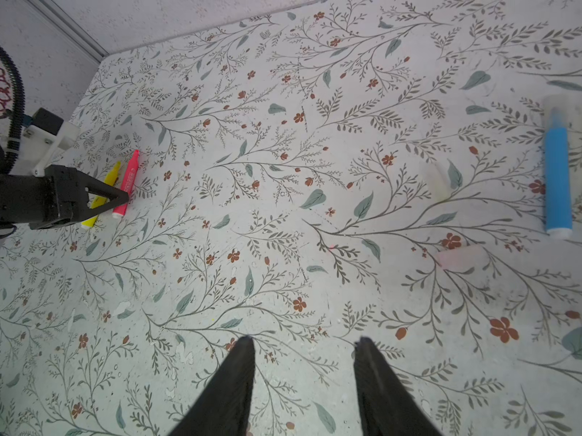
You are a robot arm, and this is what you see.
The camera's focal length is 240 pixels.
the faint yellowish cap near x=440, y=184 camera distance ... 9.7 inches.
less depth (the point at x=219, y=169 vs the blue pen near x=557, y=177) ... The blue pen near x=557, y=177.
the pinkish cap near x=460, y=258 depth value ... 8.6 inches.
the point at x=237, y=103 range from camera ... 16.0 inches.
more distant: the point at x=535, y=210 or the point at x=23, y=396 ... The point at x=23, y=396.
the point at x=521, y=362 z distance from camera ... 7.2 inches.
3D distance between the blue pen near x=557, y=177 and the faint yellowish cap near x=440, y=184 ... 3.5 inches.
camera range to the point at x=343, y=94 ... 13.0 inches.
